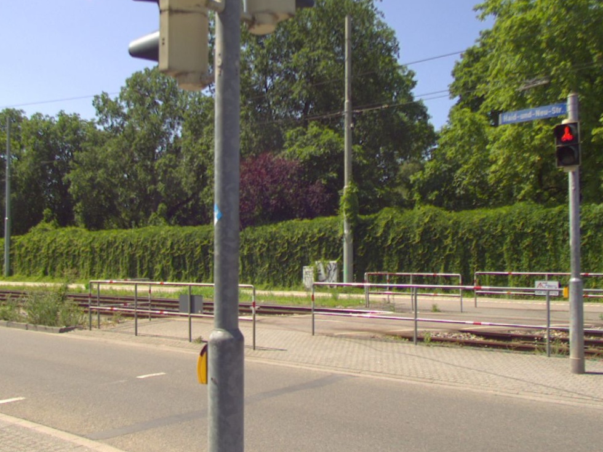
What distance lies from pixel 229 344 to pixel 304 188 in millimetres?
18837

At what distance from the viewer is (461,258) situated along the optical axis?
72.5ft

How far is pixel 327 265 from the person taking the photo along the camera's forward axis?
24.7m

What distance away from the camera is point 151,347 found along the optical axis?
1043 centimetres

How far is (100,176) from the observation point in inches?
1578

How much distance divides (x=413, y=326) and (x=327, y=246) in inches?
486

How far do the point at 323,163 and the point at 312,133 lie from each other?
1.63 m

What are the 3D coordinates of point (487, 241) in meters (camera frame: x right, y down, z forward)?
(6.19, 0.55, 21.68)

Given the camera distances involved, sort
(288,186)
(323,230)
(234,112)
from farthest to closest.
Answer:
(288,186), (323,230), (234,112)

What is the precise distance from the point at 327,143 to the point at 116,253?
41.7 feet

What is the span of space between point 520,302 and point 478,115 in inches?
328

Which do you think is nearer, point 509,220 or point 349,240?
point 509,220

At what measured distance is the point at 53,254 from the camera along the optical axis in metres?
35.2

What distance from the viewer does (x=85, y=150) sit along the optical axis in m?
42.0

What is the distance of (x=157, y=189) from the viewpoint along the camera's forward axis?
41.2 meters

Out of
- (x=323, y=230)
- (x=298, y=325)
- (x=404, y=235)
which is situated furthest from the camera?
(x=323, y=230)

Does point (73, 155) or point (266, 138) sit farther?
point (73, 155)

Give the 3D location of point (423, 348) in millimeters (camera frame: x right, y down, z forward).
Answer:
(1895, 1888, 9980)

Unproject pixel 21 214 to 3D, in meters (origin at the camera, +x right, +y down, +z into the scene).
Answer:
(-22.83, -0.96, 47.75)

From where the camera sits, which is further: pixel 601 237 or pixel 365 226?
pixel 365 226

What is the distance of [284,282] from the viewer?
86.0ft

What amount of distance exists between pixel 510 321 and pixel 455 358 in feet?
18.0

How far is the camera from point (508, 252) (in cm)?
2123
